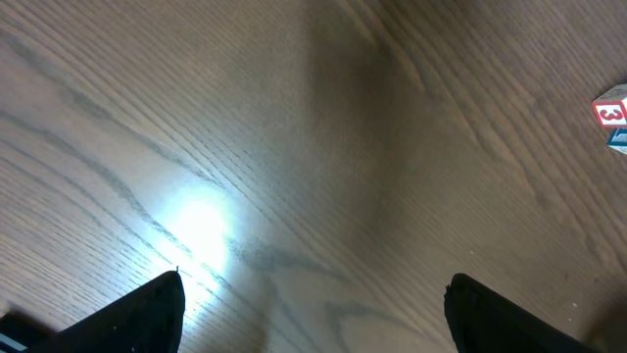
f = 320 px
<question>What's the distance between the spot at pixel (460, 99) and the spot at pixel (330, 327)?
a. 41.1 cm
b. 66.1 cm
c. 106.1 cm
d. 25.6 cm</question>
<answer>d</answer>
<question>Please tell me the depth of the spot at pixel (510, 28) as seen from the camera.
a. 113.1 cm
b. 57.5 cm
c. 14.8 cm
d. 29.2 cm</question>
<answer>d</answer>
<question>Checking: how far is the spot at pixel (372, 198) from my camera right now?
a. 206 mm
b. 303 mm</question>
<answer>b</answer>
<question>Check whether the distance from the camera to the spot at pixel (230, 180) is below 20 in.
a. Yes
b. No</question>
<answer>a</answer>
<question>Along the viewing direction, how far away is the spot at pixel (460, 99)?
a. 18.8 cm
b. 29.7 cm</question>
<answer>b</answer>
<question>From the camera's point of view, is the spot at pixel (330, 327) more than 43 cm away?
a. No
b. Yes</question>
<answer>a</answer>
